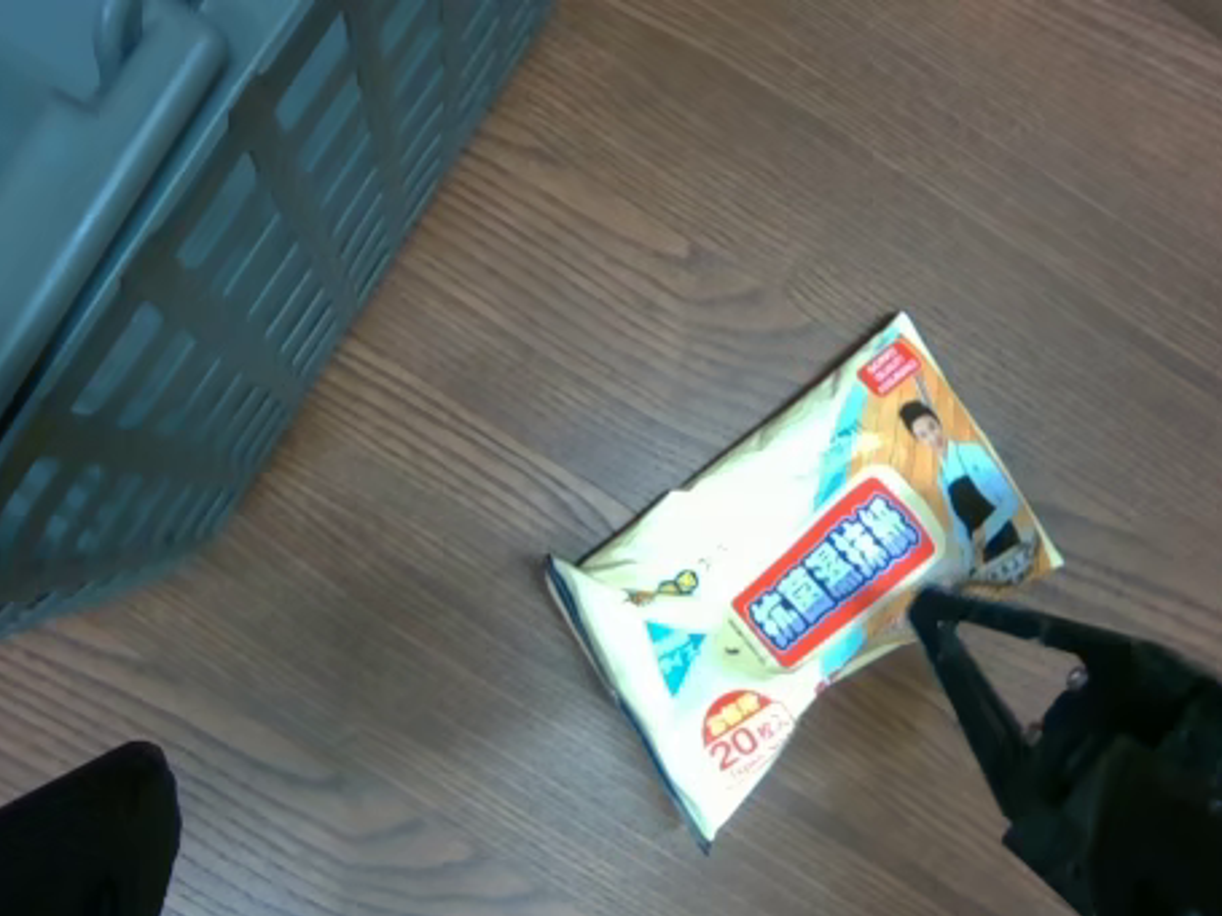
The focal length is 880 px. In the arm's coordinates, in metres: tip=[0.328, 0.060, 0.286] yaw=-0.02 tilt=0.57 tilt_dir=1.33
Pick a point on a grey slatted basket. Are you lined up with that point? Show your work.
Grey slatted basket: pixel (57, 441)
Going straight down, the gripper lands at: (518, 630)
Offset right in the picture ≈ -0.095 m
Offset up in the picture ≈ 0.048 m
Picture right, in the arm's axes = (cos(yaw), sin(yaw)) = (cos(-0.02), sin(-0.02)) = (1.000, -0.020)
Picture up, in the arm's axes = (-sin(yaw), cos(yaw)) = (0.020, 1.000)
Move = offset right * picture right + offset up * picture up = -0.095 * (1.000, -0.020) + 0.048 * (0.020, 1.000) = (-0.094, 0.050) m
New position = tip + move = (0.328, 0.060) + (-0.094, 0.050) = (0.234, 0.110) m
Distance to move = sqrt((-0.094)^2 + 0.050^2) = 0.106 m
Lined up (within 0.02 m)? 0.106 >= 0.02, so no
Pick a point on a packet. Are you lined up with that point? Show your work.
Packet: pixel (742, 594)
Going straight down, the gripper lands at: (518, 630)
Offset right in the picture ≈ 0.095 m
Offset up in the picture ≈ 0.016 m
Picture right, in the arm's axes = (cos(yaw), sin(yaw)) = (cos(-0.02), sin(-0.02)) = (1.000, -0.020)
Picture up, in the arm's axes = (-sin(yaw), cos(yaw)) = (0.020, 1.000)
Move = offset right * picture right + offset up * picture up = 0.095 * (1.000, -0.020) + 0.016 * (0.020, 1.000) = (0.095, 0.014) m
New position = tip + move = (0.328, 0.060) + (0.095, 0.014) = (0.423, 0.074) m
Distance to move = sqrt(0.095^2 + 0.014^2) = 0.096 m
Lined up (within 0.02 m)? 0.096 >= 0.02, so no
